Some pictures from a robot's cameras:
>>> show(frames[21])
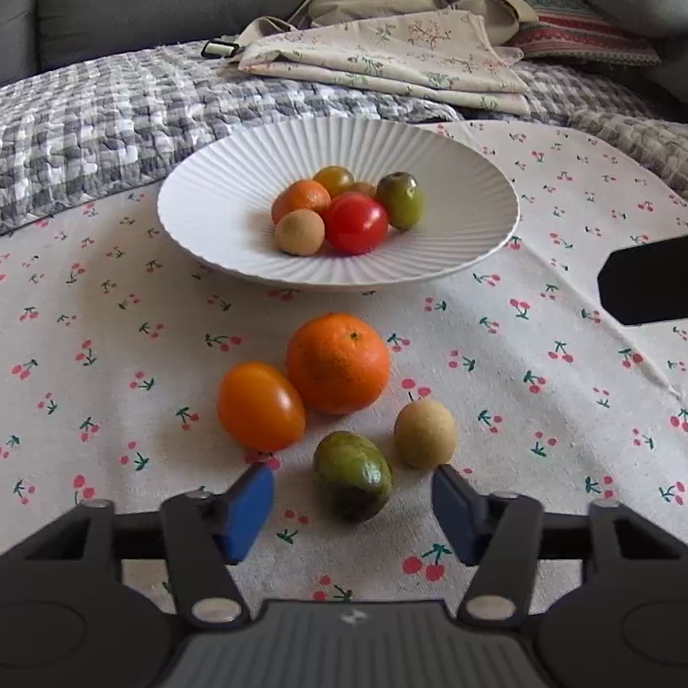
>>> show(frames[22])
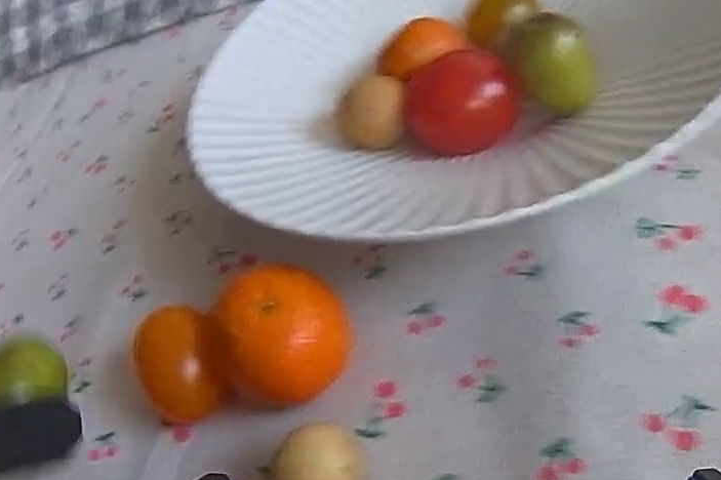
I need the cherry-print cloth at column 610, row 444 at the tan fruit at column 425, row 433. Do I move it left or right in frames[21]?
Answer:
left
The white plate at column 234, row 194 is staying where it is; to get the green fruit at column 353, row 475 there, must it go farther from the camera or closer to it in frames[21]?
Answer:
farther
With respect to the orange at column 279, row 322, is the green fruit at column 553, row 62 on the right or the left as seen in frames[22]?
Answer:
right
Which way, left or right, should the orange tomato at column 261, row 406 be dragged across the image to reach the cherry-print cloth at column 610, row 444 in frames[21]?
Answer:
right
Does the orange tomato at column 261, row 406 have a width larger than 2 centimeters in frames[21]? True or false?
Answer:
true
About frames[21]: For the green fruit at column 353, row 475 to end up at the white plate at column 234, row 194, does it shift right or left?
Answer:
left
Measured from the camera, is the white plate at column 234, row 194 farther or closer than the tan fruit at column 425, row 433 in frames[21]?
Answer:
farther
